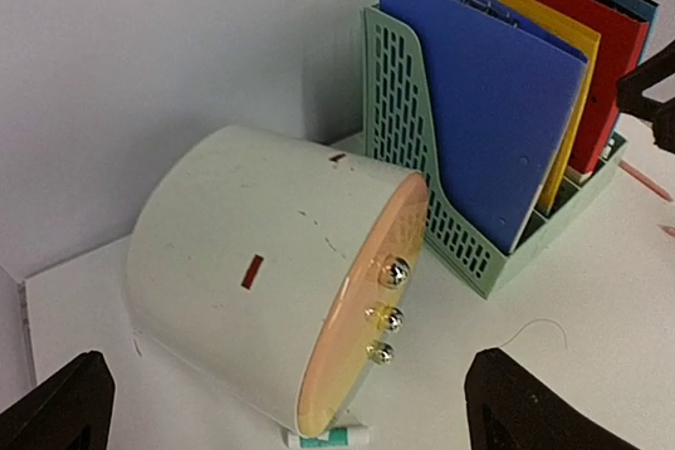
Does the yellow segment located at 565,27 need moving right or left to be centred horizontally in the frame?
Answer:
left
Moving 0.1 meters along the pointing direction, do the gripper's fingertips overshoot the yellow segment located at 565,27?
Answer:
No
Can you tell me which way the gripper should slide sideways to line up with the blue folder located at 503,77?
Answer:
right
